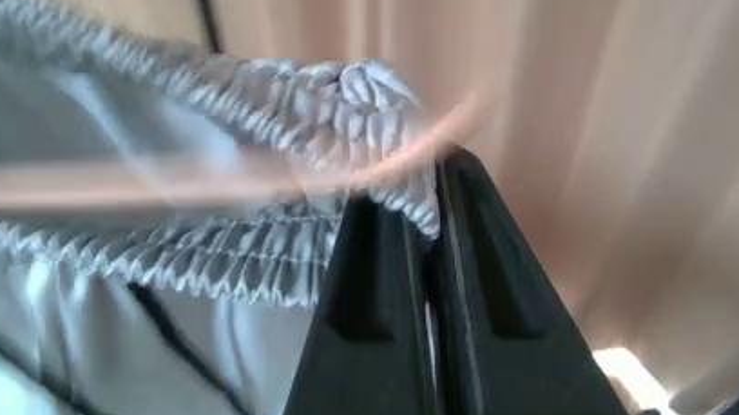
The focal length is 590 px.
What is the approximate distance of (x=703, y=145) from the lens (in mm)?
672

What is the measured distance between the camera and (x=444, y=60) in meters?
0.818

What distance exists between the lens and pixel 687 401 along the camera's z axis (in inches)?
39.19

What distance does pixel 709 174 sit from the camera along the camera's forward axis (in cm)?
69.4

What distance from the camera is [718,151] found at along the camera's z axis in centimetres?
66.6

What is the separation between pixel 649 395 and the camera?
3.400ft

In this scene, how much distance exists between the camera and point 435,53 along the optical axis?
0.816 meters

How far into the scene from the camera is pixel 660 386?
104.3 centimetres

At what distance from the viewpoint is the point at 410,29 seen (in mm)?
791
